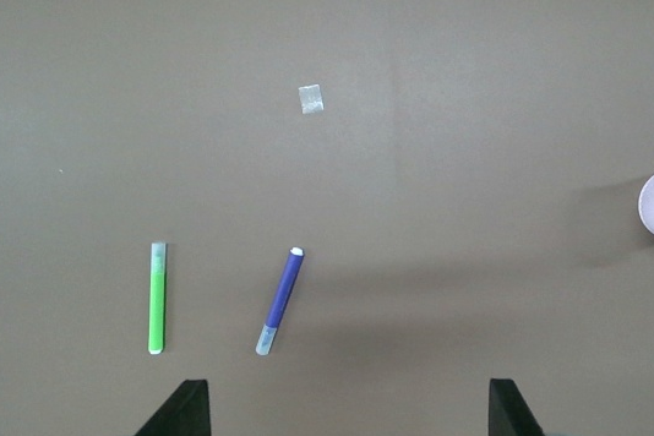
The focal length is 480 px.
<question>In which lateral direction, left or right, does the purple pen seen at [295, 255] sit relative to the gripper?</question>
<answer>left</answer>
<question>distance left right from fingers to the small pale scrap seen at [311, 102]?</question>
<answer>left 2.6 in</answer>
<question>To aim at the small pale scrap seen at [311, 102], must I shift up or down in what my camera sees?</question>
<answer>up</answer>
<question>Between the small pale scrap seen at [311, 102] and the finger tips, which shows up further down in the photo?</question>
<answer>the finger tips</answer>
